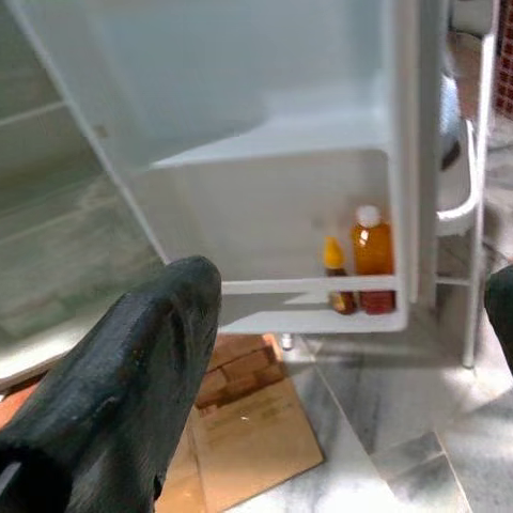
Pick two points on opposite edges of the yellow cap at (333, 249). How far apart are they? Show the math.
Physical size ~ 4.8 cm
Edges: (333, 237), (333, 268)
Size in pixels = 268 - 237 = 31 px
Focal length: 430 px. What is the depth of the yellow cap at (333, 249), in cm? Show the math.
Depth = focal length * physical size / size in pixels = 430 * 4.8 / 31 = 66.6 cm
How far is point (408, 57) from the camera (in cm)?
41.3
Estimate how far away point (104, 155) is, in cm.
51.0
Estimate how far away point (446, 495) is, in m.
0.756
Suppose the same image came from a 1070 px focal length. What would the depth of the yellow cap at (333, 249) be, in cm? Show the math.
Depth = focal length * physical size / size in pixels = 1070 * 4.8 / 31 = 165.7 cm
